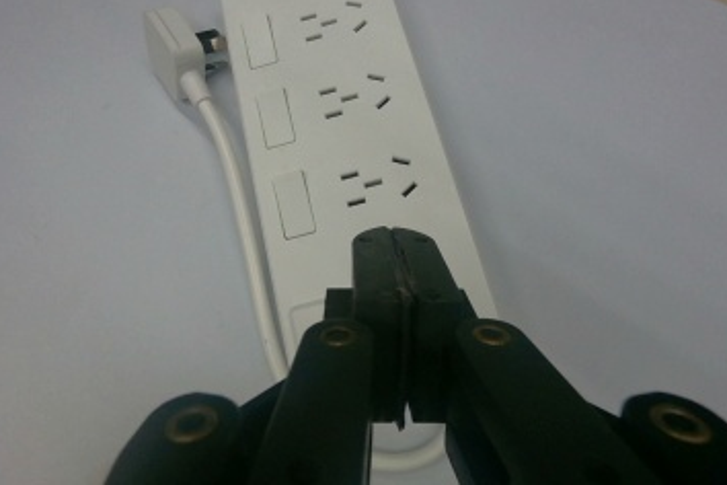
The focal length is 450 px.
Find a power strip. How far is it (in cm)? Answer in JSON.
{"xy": [348, 136], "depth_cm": 19.8}
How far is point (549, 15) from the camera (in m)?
0.23
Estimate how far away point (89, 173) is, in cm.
23.7
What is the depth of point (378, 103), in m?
0.20
